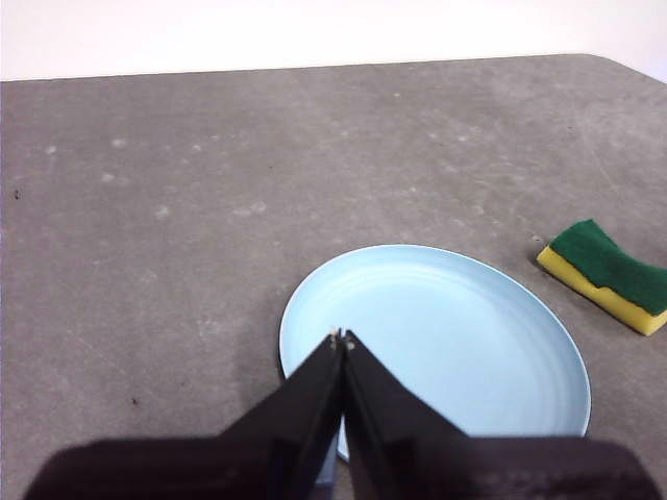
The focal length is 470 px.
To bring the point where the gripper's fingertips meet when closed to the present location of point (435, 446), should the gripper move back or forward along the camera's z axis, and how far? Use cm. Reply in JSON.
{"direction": "back", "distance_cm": 7.7}

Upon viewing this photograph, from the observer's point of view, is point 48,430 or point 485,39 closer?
point 48,430

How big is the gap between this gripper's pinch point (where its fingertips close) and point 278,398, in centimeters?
4.3

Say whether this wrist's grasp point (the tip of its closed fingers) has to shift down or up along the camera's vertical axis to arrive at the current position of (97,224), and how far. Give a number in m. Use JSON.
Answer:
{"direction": "up", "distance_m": 0.049}

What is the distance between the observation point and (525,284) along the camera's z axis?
1.336 feet

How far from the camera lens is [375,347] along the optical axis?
0.330 m

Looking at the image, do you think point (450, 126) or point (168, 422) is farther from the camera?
point (450, 126)

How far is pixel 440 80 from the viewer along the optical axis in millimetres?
789

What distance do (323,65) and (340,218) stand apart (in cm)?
42.1

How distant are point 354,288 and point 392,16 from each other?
1.900 ft

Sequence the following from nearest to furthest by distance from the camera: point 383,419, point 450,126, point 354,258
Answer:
point 383,419
point 354,258
point 450,126

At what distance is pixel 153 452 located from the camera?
55 millimetres

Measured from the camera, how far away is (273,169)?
20.09 inches

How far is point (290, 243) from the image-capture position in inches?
16.39

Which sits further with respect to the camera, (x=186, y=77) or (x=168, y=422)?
(x=186, y=77)

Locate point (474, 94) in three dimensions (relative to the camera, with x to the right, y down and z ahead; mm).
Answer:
(211, -249, 753)

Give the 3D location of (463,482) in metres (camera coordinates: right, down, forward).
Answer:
(0.013, 0.025, 0.052)

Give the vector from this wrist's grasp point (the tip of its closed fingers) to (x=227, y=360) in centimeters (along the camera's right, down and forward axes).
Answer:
(-7.5, 4.6, 18.0)

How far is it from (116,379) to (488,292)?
0.270 metres

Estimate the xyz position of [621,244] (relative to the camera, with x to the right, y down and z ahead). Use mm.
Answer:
(278, -7, 473)

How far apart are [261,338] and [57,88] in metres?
0.486

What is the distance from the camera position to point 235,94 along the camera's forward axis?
649 mm

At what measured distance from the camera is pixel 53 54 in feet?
1.983

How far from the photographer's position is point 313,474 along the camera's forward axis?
84 millimetres

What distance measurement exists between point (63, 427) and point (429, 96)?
2.103 ft

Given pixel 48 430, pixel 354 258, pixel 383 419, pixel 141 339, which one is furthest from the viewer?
pixel 354 258

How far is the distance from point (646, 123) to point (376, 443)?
33.14 inches
